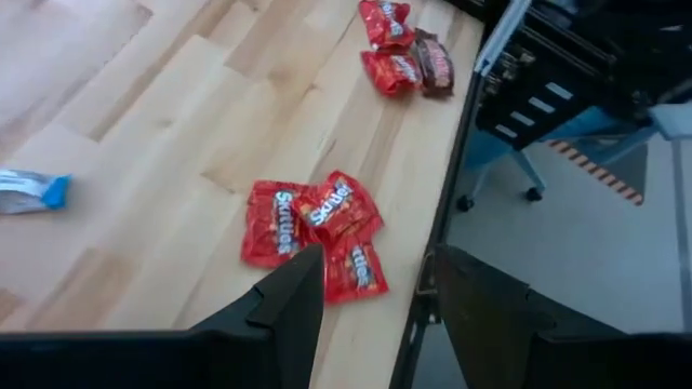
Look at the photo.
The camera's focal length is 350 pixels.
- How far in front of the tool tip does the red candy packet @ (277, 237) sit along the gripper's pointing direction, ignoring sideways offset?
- 18.7 centimetres in the pointing direction.
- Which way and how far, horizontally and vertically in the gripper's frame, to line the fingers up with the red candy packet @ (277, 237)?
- To center the red candy packet @ (277, 237) on the tool axis, the gripper moves 7.5 centimetres to the left and 8.5 centimetres down.
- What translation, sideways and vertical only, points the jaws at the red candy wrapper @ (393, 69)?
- Slide 4.1 centimetres to the right and 5.7 centimetres up.
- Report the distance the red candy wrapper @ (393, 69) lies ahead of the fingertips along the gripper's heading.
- 35.0 centimetres or so.
